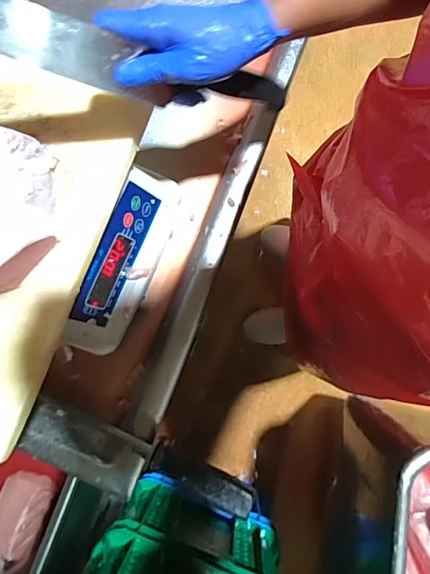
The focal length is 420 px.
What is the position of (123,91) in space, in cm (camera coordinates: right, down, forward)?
(-7.8, -16.9, 33.2)

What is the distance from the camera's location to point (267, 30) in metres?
0.291

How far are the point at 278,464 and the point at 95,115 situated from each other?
4.043ft

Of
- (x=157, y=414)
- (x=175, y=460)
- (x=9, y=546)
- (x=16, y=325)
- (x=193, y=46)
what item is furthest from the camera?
(x=175, y=460)

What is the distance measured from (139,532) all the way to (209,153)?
0.718 metres

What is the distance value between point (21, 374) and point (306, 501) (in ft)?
3.839

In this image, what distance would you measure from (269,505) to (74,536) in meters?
0.552

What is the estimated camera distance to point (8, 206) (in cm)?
37.0

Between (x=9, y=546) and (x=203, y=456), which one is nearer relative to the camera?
(x=9, y=546)

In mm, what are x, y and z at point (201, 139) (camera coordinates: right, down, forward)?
(-19, -224, 594)

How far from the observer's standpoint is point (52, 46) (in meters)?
0.292

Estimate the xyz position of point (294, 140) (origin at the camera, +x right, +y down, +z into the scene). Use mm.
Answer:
(294, -552, 1464)

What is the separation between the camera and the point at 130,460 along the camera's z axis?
22.23 inches

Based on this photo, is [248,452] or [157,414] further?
[248,452]

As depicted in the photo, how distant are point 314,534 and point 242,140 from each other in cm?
118.1

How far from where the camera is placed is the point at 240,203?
569 mm

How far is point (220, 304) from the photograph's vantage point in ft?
4.648

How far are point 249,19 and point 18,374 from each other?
36.6 cm

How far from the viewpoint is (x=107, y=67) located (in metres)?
0.317

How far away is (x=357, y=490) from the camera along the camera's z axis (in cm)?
137.8

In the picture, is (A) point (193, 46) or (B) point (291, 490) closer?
(A) point (193, 46)

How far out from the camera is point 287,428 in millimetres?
1431

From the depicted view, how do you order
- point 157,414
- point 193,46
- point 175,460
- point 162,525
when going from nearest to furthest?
1. point 193,46
2. point 157,414
3. point 162,525
4. point 175,460
